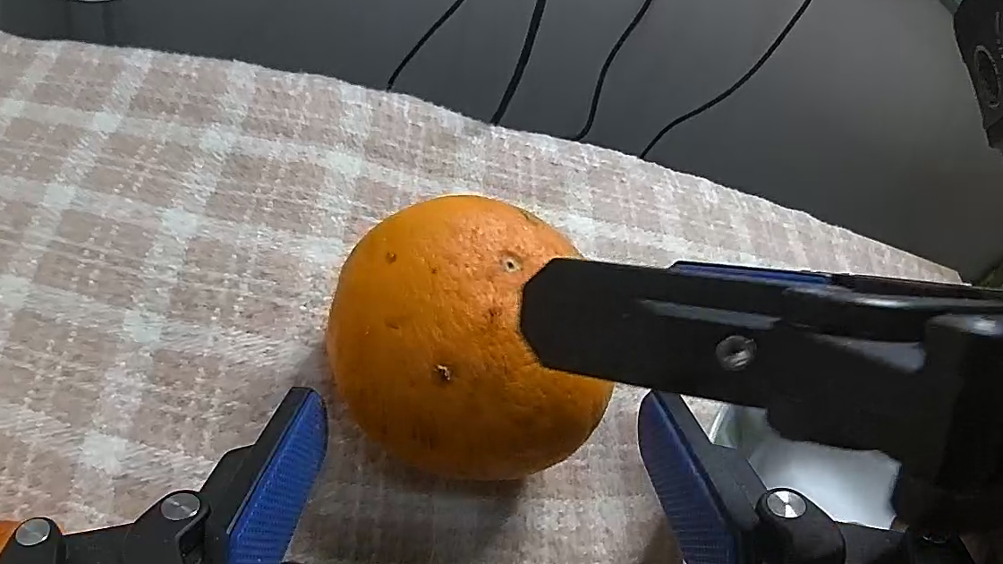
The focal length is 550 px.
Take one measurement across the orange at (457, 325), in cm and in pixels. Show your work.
Actual span ~ 6.6 cm
Edges: (425, 200), (497, 480)
Span in the image = sqrt((497 - 425)**2 + (480 - 200)**2) = 289 px
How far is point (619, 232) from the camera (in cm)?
22.6
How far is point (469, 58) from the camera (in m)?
0.366
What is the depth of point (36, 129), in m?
0.152
